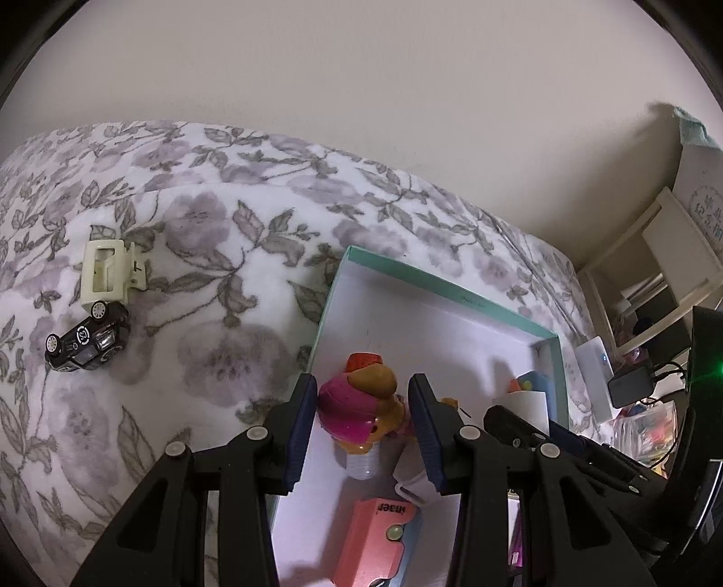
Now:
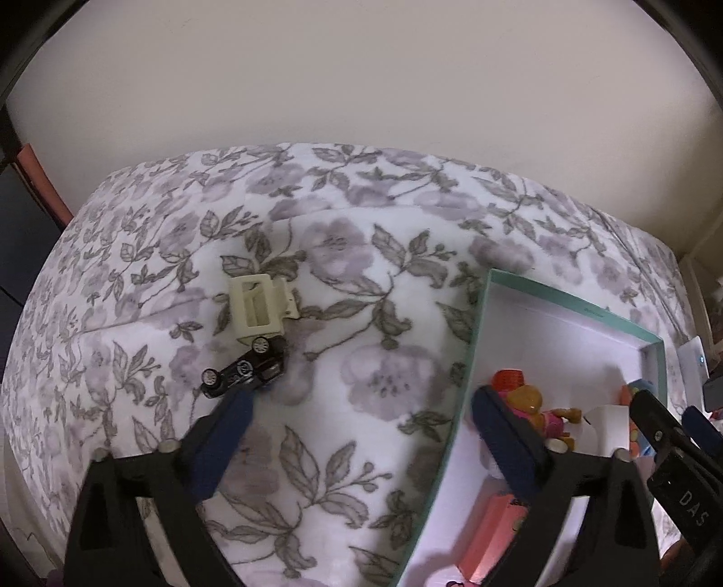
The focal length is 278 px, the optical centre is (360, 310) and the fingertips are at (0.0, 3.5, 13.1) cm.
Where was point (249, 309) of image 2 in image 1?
[100, 276]
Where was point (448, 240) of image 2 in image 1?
[313, 221]
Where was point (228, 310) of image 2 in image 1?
[81, 277]
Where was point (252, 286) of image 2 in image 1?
[109, 254]
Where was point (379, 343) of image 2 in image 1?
[220, 320]
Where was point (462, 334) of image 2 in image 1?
[313, 315]
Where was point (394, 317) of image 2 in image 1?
[240, 293]
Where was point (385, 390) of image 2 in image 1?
[222, 372]
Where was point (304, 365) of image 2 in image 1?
[143, 340]
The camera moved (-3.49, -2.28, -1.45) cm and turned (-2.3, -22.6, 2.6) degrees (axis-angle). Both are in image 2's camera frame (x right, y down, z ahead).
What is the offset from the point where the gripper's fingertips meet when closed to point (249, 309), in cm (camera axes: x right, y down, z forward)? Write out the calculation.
In image 1: (100, 276)
Lens distortion: too large to triangulate
Depth ~ 19.4 cm
Right of the camera ~ -8.2 cm
Down from the camera ~ -0.1 cm
Offset = (right, down, depth) - fingertips = (-8.2, -0.1, 19.4) - (0.0, 3.5, 13.1) = (-8.2, -3.6, 6.3) cm
Is that point where the fingertips would close? no
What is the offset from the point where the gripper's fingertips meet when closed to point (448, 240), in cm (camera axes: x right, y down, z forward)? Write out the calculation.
In image 1: (313, 221)
Lens distortion: small
Without the rotation = (313, 221) rotated by (2.3, 22.6, -2.6) degrees = (420, 207)
Disparity in y = 207 - 240 = -33 px
Pixels from centre = 207 - 310 = -103 px
Depth = (focal length * move down - pixels from centre * move ahead) / disparity = (278 * (-2.28) - (-103) * (-1.45)) / (-33) = (-633.84 - 149.35) / (-33) = -783.19 / (-33) = 23.7 cm
Right of the camera ~ 8.0 cm
Down from the camera ~ -6.3 cm
Offset = (right, down, depth) - fingertips = (8.0, -6.3, 23.7) - (0.0, 3.5, 13.1) = (8.0, -9.8, 10.6) cm
Is that point where the fingertips would close? no
